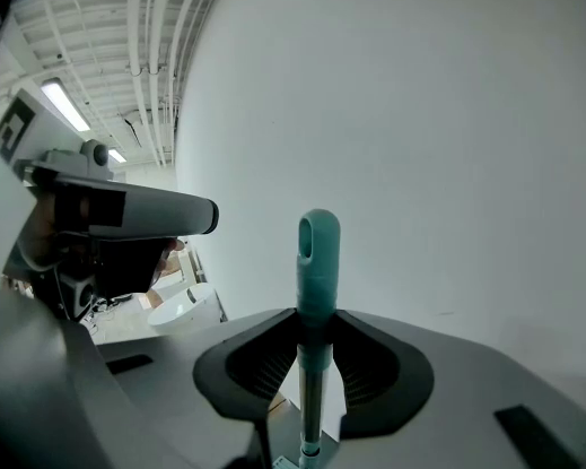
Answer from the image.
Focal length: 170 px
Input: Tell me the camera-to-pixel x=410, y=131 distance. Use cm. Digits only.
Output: 10.9
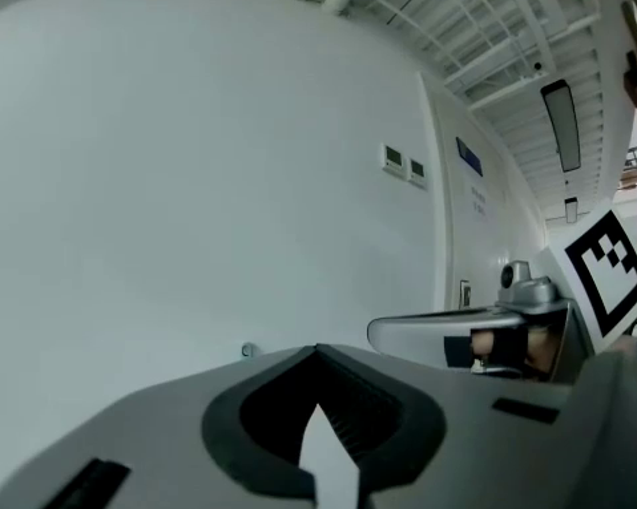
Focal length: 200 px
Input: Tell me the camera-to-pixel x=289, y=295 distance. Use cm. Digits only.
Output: 40.2
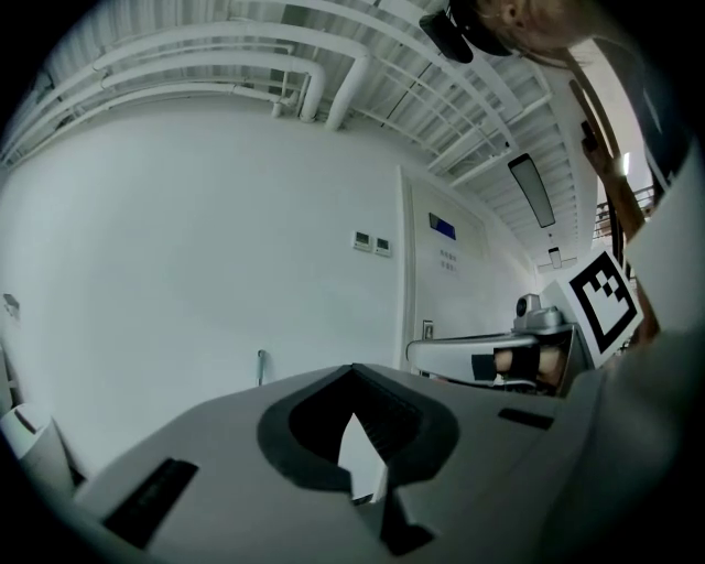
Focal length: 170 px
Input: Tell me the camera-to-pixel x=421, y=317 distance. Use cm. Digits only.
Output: 86.5
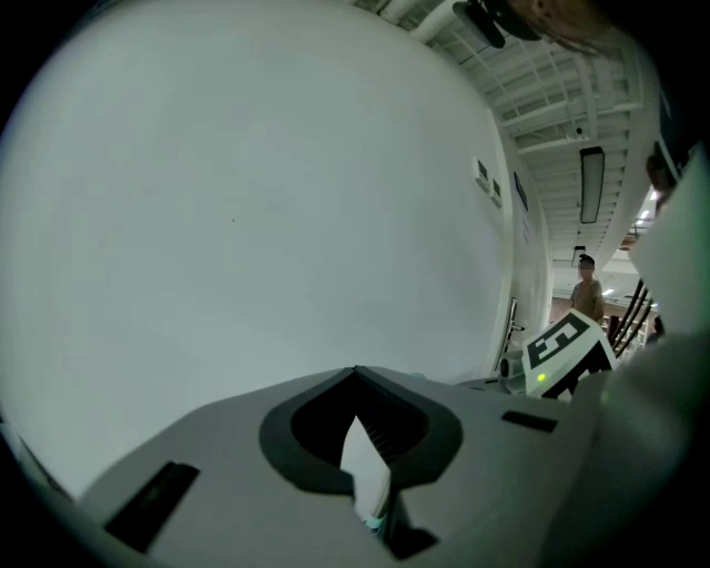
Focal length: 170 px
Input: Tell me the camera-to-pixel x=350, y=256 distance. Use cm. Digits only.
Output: 22.5
